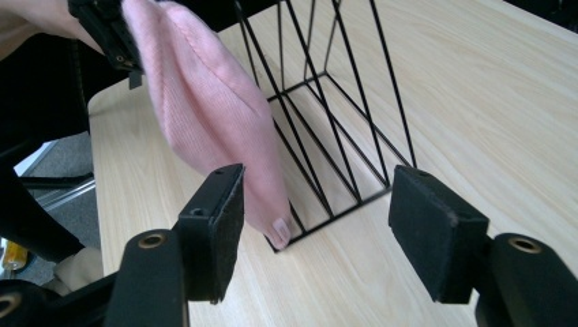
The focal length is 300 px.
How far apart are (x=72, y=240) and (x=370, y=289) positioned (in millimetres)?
585

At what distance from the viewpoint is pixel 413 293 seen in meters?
0.241

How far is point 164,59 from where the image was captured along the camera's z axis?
0.166 m

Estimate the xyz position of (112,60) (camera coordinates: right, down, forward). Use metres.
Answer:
(-0.167, -0.098, 0.280)

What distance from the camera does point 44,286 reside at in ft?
1.390

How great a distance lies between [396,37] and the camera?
412mm

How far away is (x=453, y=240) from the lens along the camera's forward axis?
69 millimetres

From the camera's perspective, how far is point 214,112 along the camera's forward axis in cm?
18.3

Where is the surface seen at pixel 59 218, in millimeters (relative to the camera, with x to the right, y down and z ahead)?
(-944, 228, 1211)

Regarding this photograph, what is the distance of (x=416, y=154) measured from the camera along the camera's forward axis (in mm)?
309

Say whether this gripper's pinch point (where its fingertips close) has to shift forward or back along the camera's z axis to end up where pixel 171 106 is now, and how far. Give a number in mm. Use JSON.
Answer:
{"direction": "forward", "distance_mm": 55}

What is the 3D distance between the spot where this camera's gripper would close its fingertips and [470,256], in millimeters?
57

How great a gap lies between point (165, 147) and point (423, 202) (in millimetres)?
366

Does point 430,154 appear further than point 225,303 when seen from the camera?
Yes

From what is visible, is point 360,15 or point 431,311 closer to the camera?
point 431,311

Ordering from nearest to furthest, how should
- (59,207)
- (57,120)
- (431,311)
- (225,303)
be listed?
1. (431,311)
2. (225,303)
3. (57,120)
4. (59,207)

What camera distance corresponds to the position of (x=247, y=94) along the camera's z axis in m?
0.190

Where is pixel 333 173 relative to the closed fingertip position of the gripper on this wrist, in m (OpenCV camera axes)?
(0.039, 0.005, 0.204)

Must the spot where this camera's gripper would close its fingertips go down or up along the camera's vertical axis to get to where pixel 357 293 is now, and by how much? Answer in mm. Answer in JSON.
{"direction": "down", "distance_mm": 104}

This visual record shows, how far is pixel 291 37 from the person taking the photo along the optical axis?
1.510ft

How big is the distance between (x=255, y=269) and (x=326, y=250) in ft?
0.226

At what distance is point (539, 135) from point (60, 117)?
4.608 feet

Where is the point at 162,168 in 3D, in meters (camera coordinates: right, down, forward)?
(-0.157, 0.006, 0.371)

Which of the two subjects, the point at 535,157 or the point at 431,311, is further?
the point at 535,157

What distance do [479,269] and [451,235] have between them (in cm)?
1.0

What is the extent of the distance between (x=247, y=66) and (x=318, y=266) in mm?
310

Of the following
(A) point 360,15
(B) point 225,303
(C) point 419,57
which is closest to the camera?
(B) point 225,303
